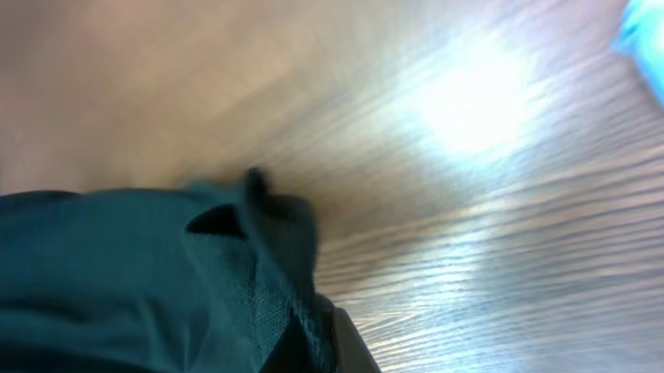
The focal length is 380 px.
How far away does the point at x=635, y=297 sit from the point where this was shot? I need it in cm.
24.1 centimetres
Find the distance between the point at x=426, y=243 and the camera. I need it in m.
0.293 metres
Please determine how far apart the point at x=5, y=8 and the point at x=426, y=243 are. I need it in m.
0.570 metres
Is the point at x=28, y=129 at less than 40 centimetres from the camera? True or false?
false
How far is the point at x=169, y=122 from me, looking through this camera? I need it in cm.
39.9 centimetres
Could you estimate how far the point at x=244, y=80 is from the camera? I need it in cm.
35.5 centimetres
